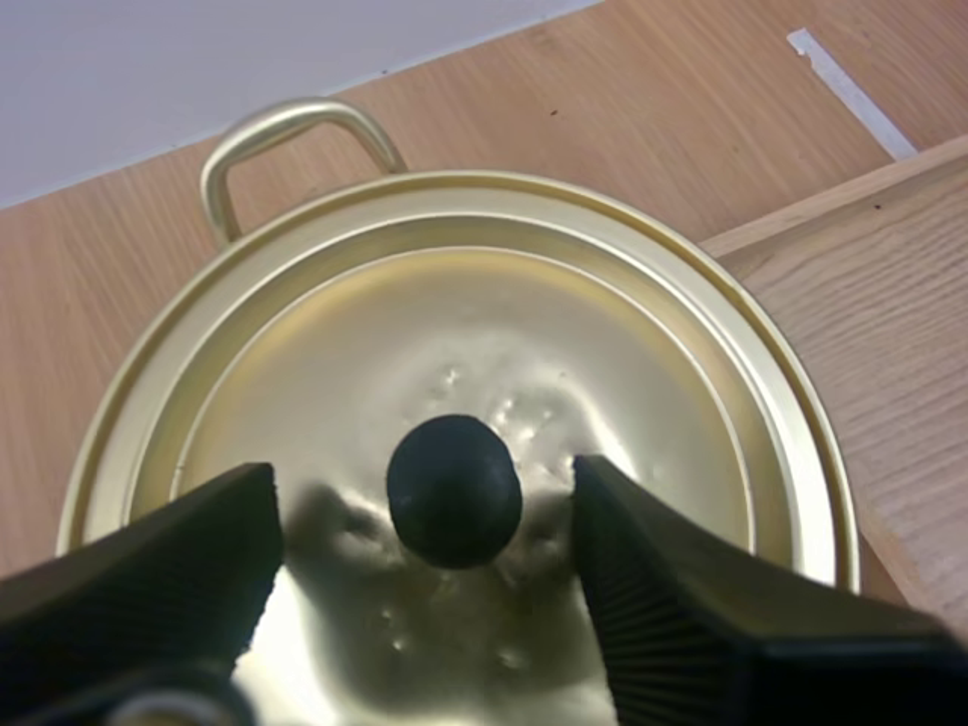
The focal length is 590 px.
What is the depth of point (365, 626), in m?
0.12
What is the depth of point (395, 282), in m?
0.15
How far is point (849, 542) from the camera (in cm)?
12.5
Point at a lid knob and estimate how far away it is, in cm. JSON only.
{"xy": [451, 480], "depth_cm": 10.3}
